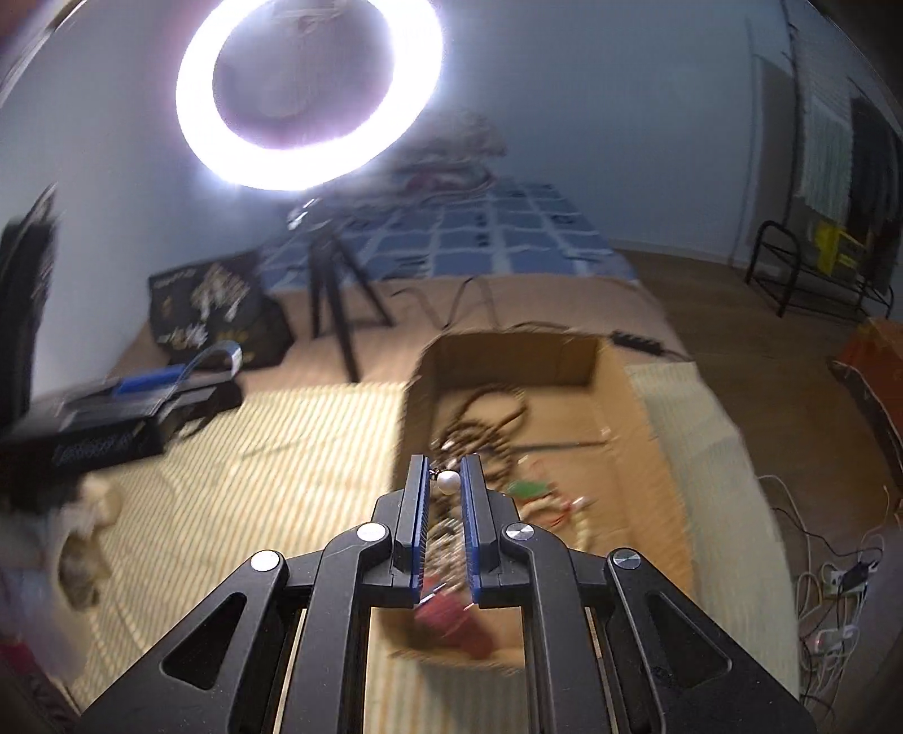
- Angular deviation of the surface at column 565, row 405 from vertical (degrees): 88
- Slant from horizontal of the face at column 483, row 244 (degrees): 1
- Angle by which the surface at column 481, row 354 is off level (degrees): 84
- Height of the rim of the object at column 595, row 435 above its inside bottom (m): 0.056
